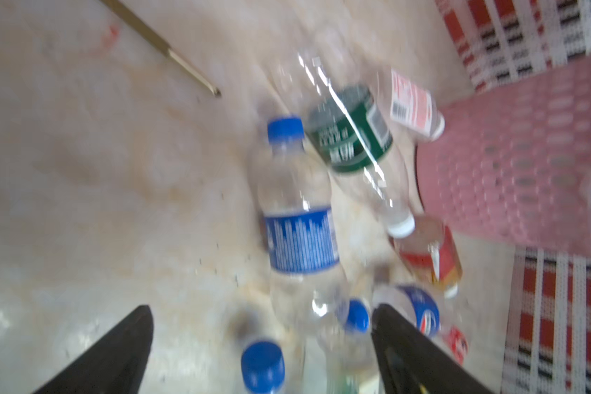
- the ribbed blue cap at (x=358, y=315) distance from fingertips (inches): 7.0
